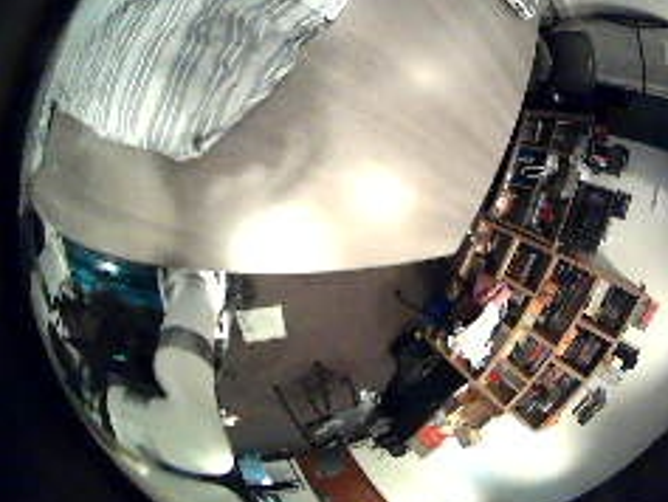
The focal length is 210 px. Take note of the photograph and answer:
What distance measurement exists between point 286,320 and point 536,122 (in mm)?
2736

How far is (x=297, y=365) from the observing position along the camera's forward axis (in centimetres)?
176.7

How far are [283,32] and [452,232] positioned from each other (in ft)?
1.63

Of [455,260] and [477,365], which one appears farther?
[455,260]

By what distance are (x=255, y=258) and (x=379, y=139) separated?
10.06 inches

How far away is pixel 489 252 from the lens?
1681mm

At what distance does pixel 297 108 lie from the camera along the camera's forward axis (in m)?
0.23

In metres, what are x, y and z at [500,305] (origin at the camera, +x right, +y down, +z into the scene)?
(1.043, 0.423, 1.111)

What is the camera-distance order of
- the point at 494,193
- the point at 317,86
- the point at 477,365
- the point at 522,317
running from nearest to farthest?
the point at 317,86 → the point at 477,365 → the point at 522,317 → the point at 494,193

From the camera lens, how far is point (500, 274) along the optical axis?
151.1 centimetres

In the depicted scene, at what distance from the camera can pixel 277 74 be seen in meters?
0.20

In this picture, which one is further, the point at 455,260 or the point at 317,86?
the point at 455,260

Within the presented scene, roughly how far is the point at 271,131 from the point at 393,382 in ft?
10.15

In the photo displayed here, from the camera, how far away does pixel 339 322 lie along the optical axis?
1.69m

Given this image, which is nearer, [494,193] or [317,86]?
[317,86]

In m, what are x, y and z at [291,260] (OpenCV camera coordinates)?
(-0.066, 0.016, 0.342)

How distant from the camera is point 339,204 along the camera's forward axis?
320mm

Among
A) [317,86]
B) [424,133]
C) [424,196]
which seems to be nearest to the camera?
[317,86]

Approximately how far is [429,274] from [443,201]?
1.60m

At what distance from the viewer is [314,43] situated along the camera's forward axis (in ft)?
0.63

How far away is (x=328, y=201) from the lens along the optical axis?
0.31 metres

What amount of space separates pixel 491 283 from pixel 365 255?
47.63 inches

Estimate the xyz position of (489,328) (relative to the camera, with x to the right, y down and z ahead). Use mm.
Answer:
(933, 553, 1101)
